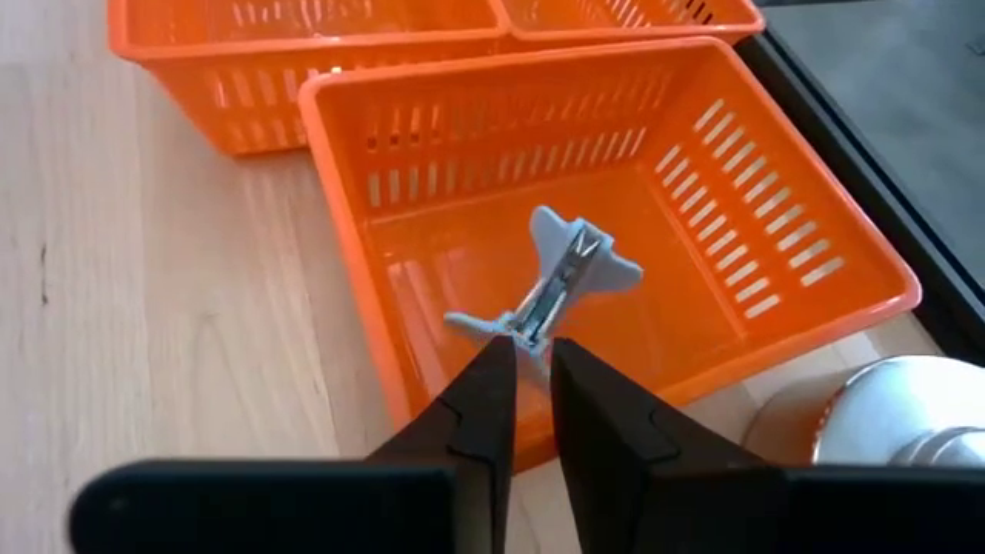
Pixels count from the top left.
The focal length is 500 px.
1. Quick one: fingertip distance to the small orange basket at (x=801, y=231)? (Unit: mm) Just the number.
116
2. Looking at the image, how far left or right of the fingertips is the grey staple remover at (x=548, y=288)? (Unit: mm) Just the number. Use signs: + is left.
-5
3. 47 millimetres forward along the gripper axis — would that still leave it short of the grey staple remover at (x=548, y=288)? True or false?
False.
